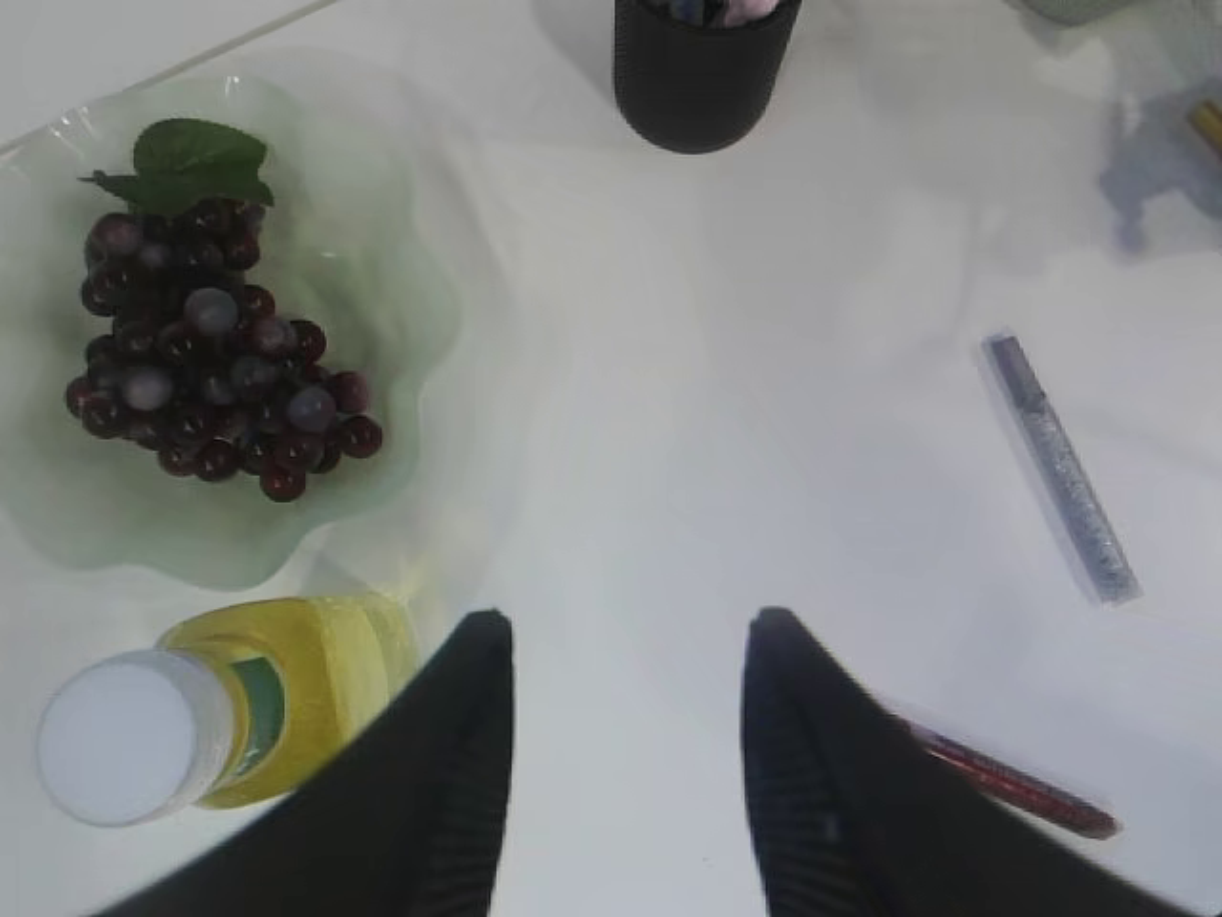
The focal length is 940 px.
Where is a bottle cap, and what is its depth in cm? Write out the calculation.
Pixel: (138, 734)
Edge pixels: (111, 657), (159, 815)
Size in the image = sqrt((159 - 111)^2 + (815 - 657)^2) = 165 px
Real size: about 3.8 cm
Distance = focal length * real size / size in the image = 940 * 3.8 / 165 = 21.6 cm
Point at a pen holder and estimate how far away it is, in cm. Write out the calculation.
Pixel: (694, 86)
Edge pixels: (615, 76), (776, 76)
Size in the image = 776 - 615 = 161 px
Real size: about 7.4 cm
Distance = focal length * real size / size in the image = 940 * 7.4 / 161 = 43.2 cm
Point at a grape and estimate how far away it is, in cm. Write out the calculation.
Pixel: (210, 306)
Edge pixels: (210, 287), (210, 335)
Size in the image = 335 - 287 = 48 px
Real size: about 1.8 cm
Distance = focal length * real size / size in the image = 940 * 1.8 / 48 = 35.2 cm
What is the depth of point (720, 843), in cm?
41.2
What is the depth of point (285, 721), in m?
0.277
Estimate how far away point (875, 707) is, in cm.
9.1
